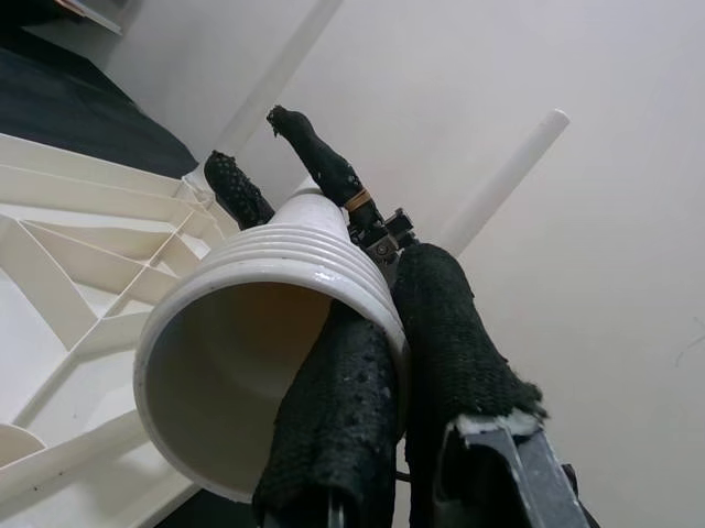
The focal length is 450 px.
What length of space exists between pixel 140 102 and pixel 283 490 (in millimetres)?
1014

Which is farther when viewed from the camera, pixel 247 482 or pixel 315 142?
pixel 315 142

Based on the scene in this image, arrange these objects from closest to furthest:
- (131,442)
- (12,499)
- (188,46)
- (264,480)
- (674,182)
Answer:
1. (264,480)
2. (12,499)
3. (131,442)
4. (674,182)
5. (188,46)

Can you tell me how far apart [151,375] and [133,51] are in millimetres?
1023

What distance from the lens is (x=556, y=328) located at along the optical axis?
684mm

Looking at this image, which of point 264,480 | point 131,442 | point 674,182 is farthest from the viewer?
point 674,182

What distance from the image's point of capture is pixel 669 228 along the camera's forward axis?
2.118 ft

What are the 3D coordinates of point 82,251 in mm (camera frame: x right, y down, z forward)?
(-227, -13, 364)

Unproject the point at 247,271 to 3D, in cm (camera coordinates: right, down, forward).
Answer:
(-1.7, 0.1, 6.8)

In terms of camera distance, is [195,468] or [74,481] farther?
[74,481]

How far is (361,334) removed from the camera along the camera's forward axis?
0.065m

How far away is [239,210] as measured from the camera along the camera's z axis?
0.952 feet

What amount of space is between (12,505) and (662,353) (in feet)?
2.431

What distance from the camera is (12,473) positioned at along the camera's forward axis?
18.4 cm

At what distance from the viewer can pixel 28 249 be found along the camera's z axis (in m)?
0.330

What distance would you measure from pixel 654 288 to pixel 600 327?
0.092m

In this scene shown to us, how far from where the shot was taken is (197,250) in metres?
0.552

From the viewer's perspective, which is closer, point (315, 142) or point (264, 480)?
point (264, 480)

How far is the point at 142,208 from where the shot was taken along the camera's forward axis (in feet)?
1.703

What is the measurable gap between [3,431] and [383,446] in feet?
0.790

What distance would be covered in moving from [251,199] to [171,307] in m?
0.234

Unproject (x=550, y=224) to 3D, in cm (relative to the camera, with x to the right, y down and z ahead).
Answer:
(29.5, -6.5, 68.6)

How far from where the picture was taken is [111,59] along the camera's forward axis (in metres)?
0.900
